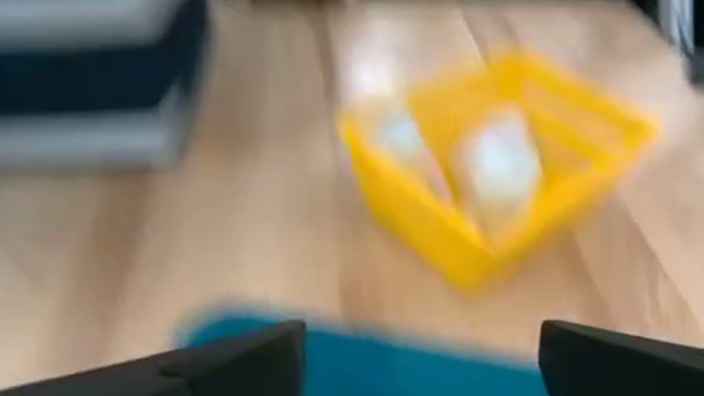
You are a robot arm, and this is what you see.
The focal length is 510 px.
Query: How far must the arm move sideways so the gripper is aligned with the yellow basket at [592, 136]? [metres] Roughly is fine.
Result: For the yellow basket at [592, 136]: 0.12 m right.
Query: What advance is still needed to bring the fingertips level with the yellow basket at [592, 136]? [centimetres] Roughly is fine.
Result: I'd say 22 cm.
